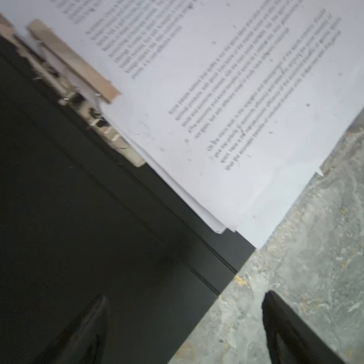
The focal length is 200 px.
Q1. Tell me whether the jaws would still fall short of the clip at 76,63 once pushed 4.9 centimetres along their axis.
A1. Yes

Q2. In which direction and by how much should the end effector translate sideways to align with the clip at 76,63?
A2. Left 6.6 centimetres

